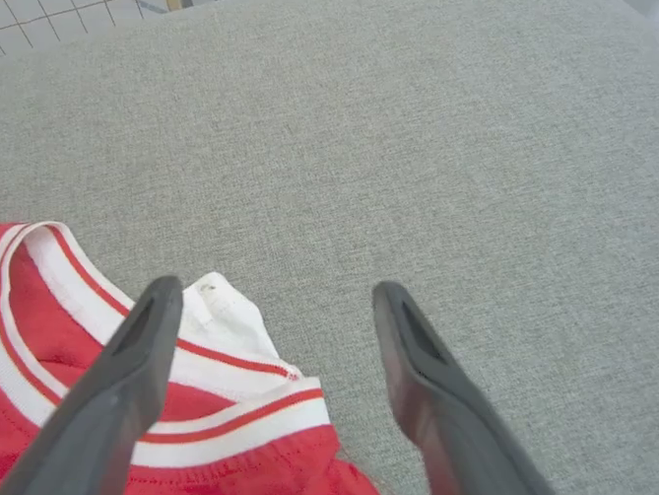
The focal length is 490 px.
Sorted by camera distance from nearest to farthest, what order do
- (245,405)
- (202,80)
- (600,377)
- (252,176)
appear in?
(245,405) → (600,377) → (252,176) → (202,80)

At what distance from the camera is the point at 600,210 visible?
23.9 centimetres

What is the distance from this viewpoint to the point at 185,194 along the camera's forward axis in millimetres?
235

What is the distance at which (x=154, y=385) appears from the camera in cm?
8.2

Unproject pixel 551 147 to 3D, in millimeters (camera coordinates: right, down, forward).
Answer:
(109, -50, 258)

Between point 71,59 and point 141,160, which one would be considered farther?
point 71,59

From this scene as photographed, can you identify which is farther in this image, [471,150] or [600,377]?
[471,150]

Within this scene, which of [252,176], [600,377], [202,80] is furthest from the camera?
[202,80]

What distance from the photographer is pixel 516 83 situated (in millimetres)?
284

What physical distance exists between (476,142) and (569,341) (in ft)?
0.350

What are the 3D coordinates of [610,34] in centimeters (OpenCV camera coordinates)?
(16.6, -12.7, 31.0)

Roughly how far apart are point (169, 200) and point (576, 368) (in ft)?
0.620

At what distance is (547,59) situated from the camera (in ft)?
0.968

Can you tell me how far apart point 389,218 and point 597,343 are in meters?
0.096

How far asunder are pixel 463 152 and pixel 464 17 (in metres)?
0.119

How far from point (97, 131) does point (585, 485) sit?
0.912ft

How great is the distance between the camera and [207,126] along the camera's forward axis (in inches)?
10.34

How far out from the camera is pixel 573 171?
25.1 cm

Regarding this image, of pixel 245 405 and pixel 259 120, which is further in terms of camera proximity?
pixel 259 120

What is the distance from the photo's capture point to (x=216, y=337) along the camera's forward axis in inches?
7.59

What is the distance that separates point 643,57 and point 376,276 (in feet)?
0.709

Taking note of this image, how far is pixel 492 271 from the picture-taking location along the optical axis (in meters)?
0.219

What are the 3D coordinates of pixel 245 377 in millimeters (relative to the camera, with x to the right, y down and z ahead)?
(-31, 49, 180)
